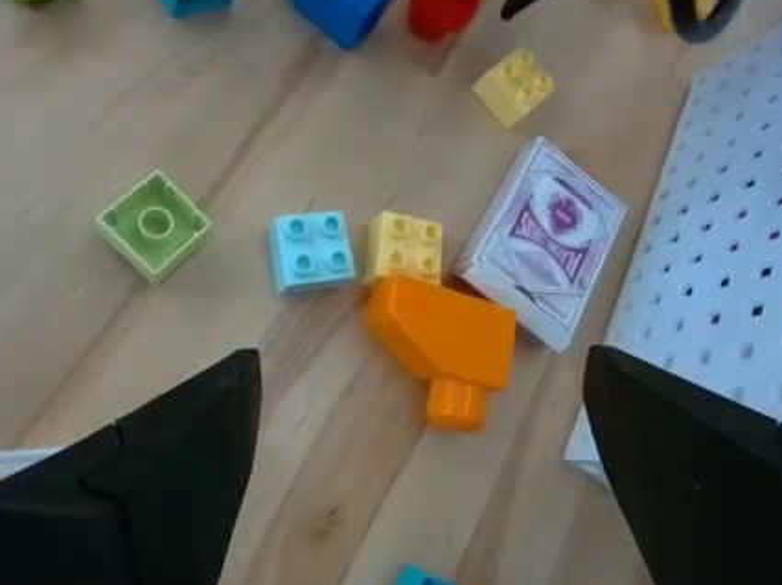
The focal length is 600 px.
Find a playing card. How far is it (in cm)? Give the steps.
Pixel: (547, 236)
Endpoints: (489, 209), (598, 273)
Size in pixels = sqrt((598 - 489)^2 + (273 - 209)^2) = 126 px
Real size: about 6.9 cm
Distance = focal length * real size / size in pixels = 600 * 6.9 / 126 = 32.9 cm
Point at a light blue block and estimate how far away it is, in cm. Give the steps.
Pixel: (315, 249)
Endpoints: (272, 256), (352, 244)
Size in pixels = sqrt((352 - 272)^2 + (256 - 244)^2) = 81 px
Real size: about 3.6 cm
Distance = focal length * real size / size in pixels = 600 * 3.6 / 81 = 26.7 cm
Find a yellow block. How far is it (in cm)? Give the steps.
Pixel: (405, 243)
Endpoints: (365, 246), (442, 246)
Size in pixels = 442 - 365 = 77 px
Real size: about 3.6 cm
Distance = focal length * real size / size in pixels = 600 * 3.6 / 77 = 28.1 cm
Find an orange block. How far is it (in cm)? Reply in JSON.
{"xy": [446, 339], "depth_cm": 26.0}
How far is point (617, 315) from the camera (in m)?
0.326
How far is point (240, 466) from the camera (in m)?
0.093
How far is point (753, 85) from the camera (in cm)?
33.8
